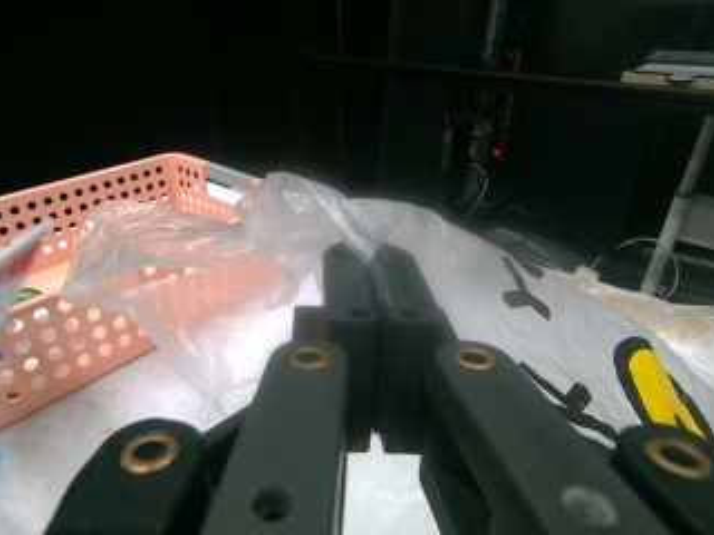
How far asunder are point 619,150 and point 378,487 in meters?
1.658

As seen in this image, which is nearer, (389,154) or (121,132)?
(121,132)

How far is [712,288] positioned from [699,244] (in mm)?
328

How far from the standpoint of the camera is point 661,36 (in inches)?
60.28

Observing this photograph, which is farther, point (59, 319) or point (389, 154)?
point (389, 154)

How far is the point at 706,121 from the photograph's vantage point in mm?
1292

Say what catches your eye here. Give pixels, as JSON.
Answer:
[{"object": "basket", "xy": [76, 246]}]

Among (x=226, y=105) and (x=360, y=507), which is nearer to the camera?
(x=360, y=507)

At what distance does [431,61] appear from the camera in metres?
1.558

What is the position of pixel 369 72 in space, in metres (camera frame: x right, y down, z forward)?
(0.029, -0.503, 1.251)

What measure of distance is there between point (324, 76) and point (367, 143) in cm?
23.0

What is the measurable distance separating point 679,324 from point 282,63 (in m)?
1.278

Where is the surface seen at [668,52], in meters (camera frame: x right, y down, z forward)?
(0.743, -0.517, 1.207)

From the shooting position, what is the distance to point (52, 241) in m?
0.454

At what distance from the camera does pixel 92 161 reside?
1145 mm

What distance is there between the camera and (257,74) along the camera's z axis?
143.5 centimetres

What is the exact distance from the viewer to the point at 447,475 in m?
0.074

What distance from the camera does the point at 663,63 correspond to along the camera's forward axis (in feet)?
3.682
